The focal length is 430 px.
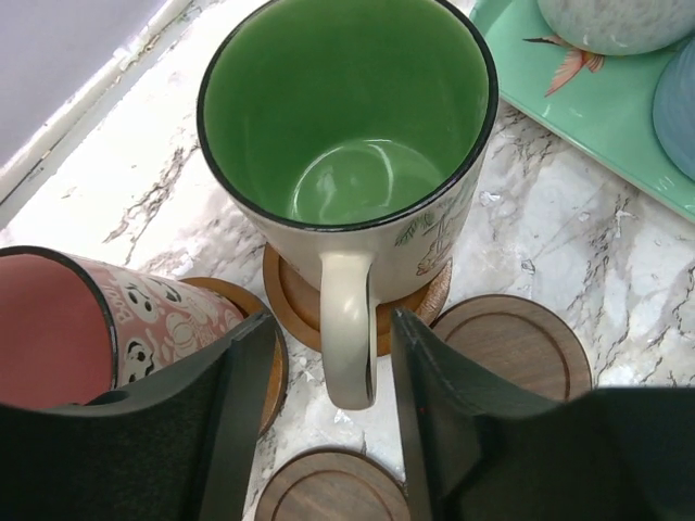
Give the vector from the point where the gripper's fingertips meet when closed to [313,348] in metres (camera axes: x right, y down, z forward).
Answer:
(-0.015, 0.029, 0.096)

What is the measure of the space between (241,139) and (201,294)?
8.5 centimetres

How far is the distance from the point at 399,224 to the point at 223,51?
0.093 m

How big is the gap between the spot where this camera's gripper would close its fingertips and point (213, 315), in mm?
84

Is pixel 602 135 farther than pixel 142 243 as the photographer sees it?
No

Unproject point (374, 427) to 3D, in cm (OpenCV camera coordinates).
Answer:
(1.3, 8.9, 23.6)

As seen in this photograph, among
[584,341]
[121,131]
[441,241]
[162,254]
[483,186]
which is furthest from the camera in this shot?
[121,131]

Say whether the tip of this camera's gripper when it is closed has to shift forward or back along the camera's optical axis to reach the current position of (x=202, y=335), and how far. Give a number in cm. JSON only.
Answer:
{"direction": "forward", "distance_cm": 3.8}

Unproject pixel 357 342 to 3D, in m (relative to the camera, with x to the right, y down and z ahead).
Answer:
(0.002, 0.024, 0.135)

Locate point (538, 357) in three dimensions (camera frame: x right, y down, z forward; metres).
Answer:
(0.098, 0.048, 0.222)

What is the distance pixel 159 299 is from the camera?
171mm

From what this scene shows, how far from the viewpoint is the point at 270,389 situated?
241 millimetres

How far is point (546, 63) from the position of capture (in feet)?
0.822

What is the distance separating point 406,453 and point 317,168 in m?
0.156

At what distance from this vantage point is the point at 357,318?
13.4 centimetres

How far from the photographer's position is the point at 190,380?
8.4cm

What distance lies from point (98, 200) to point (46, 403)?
0.166 meters

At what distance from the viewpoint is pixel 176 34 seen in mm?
325

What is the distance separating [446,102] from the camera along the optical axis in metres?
0.165

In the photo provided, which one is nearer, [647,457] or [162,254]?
[647,457]

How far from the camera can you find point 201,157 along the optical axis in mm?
285

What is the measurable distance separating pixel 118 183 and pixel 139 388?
0.846 feet

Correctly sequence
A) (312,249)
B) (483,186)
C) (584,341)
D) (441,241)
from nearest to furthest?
(312,249) < (441,241) < (584,341) < (483,186)

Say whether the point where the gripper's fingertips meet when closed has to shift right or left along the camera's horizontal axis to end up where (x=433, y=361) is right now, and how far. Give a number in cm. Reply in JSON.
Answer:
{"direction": "right", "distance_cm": 2.5}

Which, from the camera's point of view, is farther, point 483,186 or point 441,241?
point 483,186

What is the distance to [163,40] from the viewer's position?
327mm

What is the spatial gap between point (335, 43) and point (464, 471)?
0.164m
